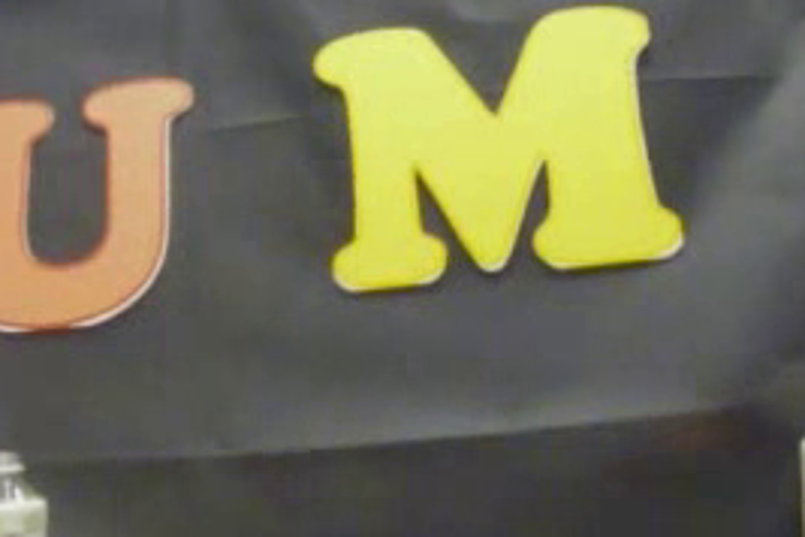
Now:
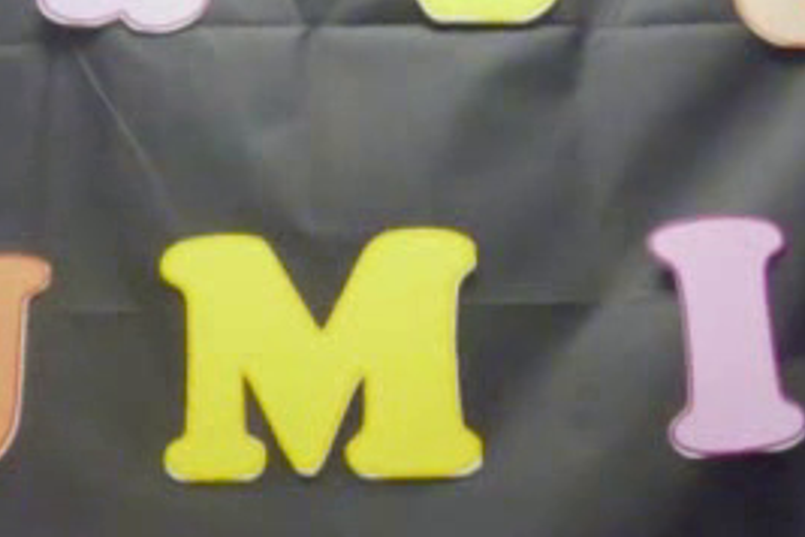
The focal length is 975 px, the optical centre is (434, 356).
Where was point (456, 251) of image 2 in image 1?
[627, 27]
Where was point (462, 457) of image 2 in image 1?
[661, 237]
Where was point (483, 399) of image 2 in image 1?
[676, 175]
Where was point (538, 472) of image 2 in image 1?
[743, 247]
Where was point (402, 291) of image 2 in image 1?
[576, 69]
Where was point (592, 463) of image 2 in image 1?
[800, 233]
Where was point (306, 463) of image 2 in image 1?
[490, 257]
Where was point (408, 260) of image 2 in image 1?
[578, 39]
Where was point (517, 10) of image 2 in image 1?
out of view
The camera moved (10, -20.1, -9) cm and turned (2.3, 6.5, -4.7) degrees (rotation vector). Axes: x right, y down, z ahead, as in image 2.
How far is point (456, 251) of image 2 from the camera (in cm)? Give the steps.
Same point in image 1: (627, 27)
Lens distortion: too large to triangulate
Estimated depth ≈ 107.8 cm
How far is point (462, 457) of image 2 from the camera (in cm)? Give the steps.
Same point in image 1: (661, 237)
Lens distortion: too large to triangulate
Estimated depth ≈ 104.5 cm
